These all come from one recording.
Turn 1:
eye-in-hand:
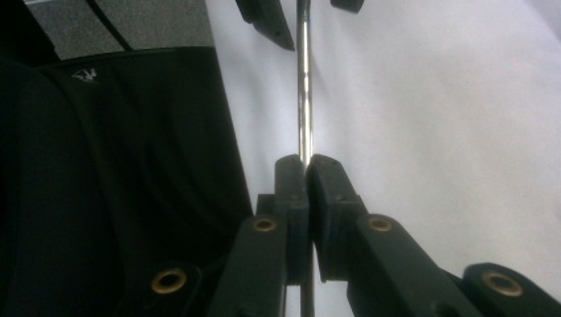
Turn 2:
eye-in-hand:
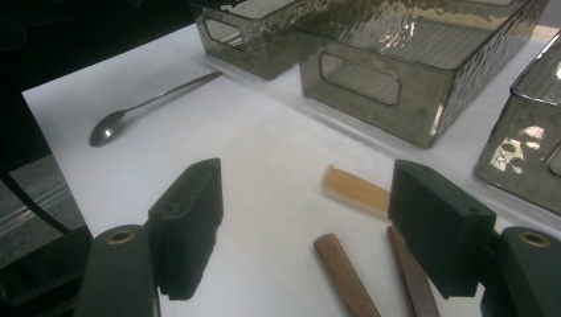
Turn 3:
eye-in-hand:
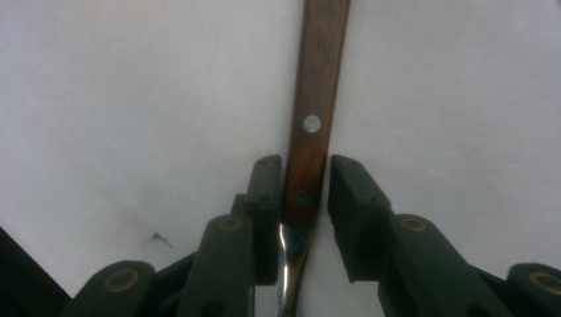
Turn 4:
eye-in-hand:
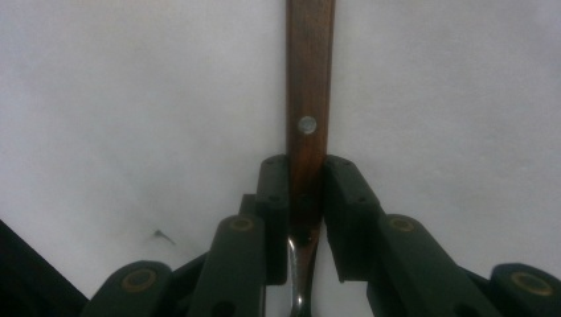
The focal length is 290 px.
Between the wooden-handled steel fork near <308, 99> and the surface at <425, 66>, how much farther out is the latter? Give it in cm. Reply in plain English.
About 2.2 cm.
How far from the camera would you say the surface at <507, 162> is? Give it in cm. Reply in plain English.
Maybe 10.6 cm.
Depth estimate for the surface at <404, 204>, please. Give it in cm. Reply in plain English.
11.0 cm.
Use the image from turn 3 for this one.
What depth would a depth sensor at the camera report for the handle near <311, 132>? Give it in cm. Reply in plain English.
Approximately 9.3 cm.
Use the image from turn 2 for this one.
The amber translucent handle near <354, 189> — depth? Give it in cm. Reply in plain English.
Depth: 21.4 cm.
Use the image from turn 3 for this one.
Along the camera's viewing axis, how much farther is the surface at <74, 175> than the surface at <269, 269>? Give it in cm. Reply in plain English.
Something like 4.1 cm.
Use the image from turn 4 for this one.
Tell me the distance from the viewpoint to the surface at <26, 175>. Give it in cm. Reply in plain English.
The depth is 11.4 cm.
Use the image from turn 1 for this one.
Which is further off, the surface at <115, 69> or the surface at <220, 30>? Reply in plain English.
The surface at <115, 69> is the farther one.
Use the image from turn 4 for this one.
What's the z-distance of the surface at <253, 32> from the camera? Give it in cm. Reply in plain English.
It's roughly 10.1 cm from the lens.
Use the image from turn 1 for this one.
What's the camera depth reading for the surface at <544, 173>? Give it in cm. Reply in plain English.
Close to 15.5 cm.
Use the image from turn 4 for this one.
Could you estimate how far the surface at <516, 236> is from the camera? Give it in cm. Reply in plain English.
Roughly 11.1 cm.
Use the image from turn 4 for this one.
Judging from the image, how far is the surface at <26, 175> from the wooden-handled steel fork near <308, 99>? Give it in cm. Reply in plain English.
Just about 11.7 cm.
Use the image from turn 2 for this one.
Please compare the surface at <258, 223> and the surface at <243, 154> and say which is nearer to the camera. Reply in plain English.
The nearer one is the surface at <258, 223>.
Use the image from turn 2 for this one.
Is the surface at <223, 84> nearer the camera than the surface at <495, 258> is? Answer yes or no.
No
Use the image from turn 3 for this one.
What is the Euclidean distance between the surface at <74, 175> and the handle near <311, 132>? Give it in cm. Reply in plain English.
Just about 9.6 cm.
